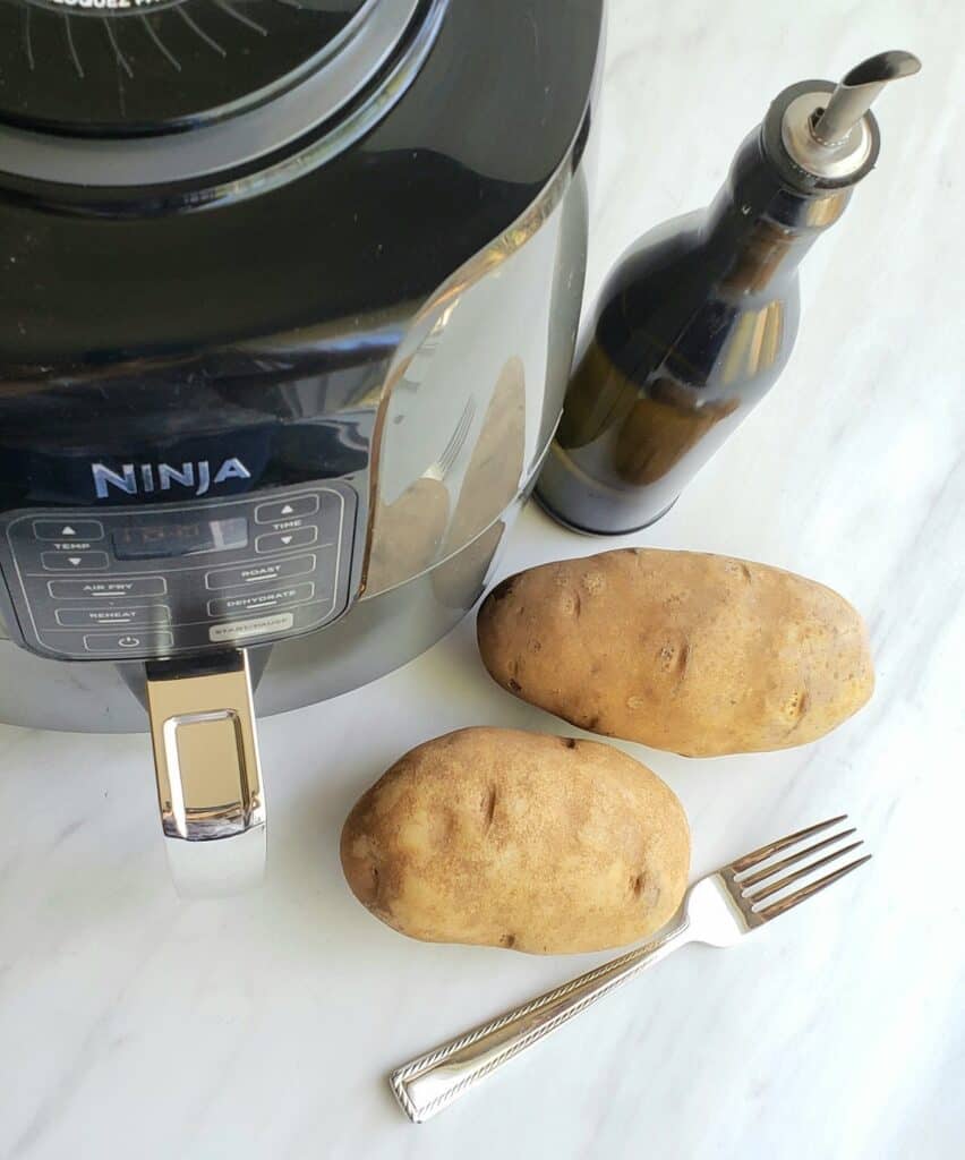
Which of the fork at (691, 922) and the fork handle at (517, 1032) is the physically bigger object?
Answer: the fork
check: width of the fork handle at (517, 1032) < 1 in? True or false?
Answer: true
What's the end-to-end length of the russet potato at (680, 649), in inches?
Answer: approx. 5.4 in
From this photo, how wide is the chrome basket handle at (208, 773), in inches?
Answer: approx. 1.2 in
How much distance separates the camera from the chrome basket handle at (208, 773), in inches?
Answer: approx. 21.5 in
Camera distance of the dark glass bottle, in inches?
Answer: approx. 23.7 in
Grasp planning: width of the russet potato at (680, 649), in inches?
Answer: approx. 2.7 in
Is the dark glass bottle more than 1 in in width? True or false?
Answer: true
